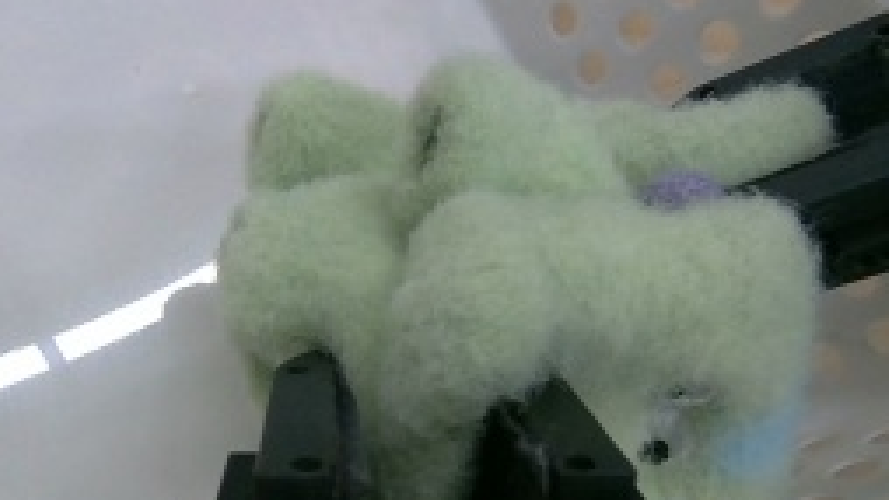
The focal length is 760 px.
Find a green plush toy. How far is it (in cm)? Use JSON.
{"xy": [491, 239], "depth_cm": 8.5}
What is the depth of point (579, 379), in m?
0.091
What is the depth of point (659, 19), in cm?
18.2
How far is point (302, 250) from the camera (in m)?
0.096
